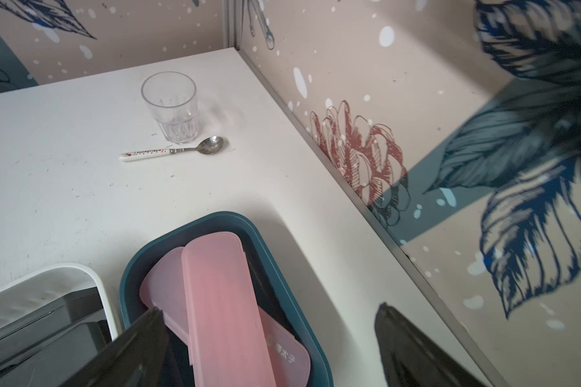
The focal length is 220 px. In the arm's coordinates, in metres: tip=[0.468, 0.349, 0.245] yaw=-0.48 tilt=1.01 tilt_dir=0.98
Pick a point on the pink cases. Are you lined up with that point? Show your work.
Pink cases: at (220, 304)
Spot straight below the gripper: (242, 327)
Error right in the picture ≈ -0.027 m
Error up in the picture ≈ 0.021 m
Picture right, in the arm's axes = (cos(yaw), sin(yaw)) = (cos(-0.48), sin(-0.48)) = (0.887, -0.462)
Picture up, in the arm's axes = (-sin(yaw), cos(yaw)) = (0.462, 0.887)
Move = error right × picture right + error up × picture up = -0.027 × (0.887, -0.462) + 0.021 × (0.462, 0.887) = (-0.014, 0.031) m
Target = tip + move = (0.468, 0.349) + (-0.014, 0.031) = (0.454, 0.380) m
Length of the move = √((-0.014)² + 0.031²) = 0.034 m
Lined up (within 0.02 m)? 0.034 ≥ 0.02, so no
